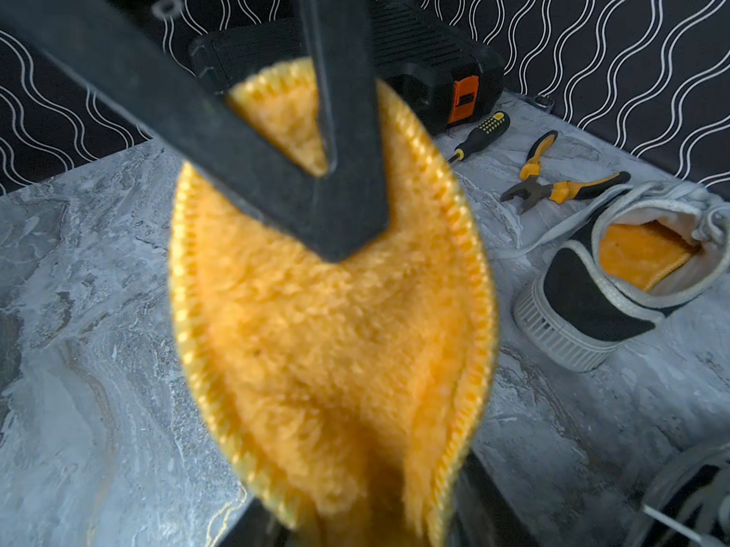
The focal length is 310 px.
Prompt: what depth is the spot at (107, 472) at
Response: 8.6 in

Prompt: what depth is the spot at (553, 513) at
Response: 7.6 in

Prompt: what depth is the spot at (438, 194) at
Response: 2.5 in

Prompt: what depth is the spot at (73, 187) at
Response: 15.7 in

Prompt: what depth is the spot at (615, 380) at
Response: 9.3 in

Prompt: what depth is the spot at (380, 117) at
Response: 2.4 in

